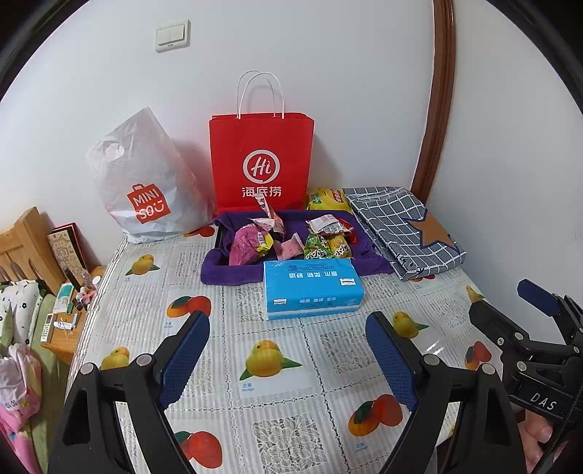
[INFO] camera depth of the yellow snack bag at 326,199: 61.6 cm
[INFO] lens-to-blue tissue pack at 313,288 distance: 33.5 cm
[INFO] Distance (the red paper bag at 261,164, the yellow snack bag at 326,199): 22.2 cm
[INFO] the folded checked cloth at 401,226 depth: 56.3 cm
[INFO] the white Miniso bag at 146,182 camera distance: 39.5 cm
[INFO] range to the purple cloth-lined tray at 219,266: 39.0 cm
